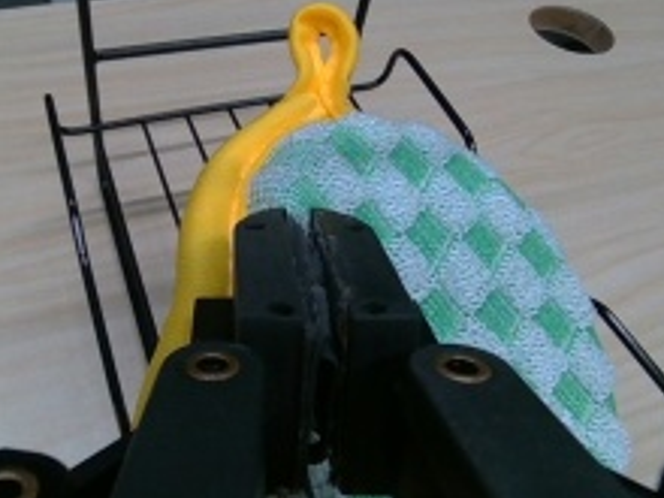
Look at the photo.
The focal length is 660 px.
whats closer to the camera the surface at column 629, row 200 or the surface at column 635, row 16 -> surface at column 629, row 200
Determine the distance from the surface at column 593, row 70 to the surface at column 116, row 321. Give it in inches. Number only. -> 11.7
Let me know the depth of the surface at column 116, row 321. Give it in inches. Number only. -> 9.0
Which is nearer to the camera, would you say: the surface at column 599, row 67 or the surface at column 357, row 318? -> surface at column 357, row 318
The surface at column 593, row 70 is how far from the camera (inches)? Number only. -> 15.1
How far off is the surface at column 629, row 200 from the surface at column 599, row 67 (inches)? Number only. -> 4.1
